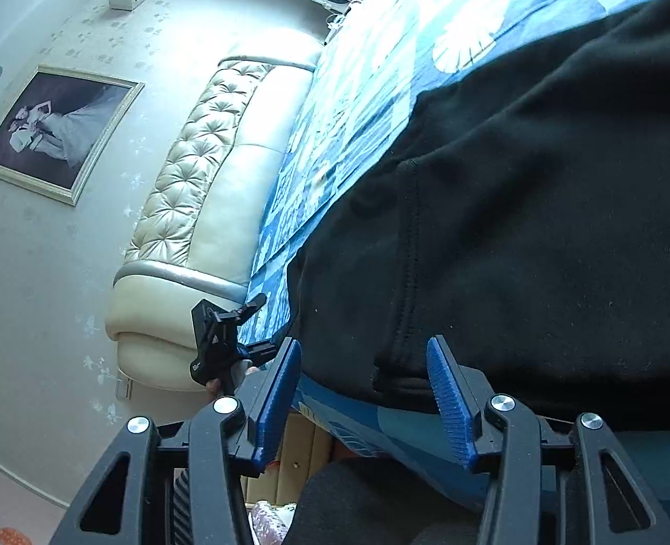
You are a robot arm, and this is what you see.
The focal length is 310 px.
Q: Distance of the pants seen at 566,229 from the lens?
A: 9.2 cm.
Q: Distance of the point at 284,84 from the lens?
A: 128.8 cm.
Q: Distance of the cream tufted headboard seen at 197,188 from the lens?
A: 110.0 cm.
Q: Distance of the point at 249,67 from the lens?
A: 129.0 cm.
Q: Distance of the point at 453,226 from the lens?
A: 14.6 cm.
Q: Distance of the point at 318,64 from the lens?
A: 136.7 cm.
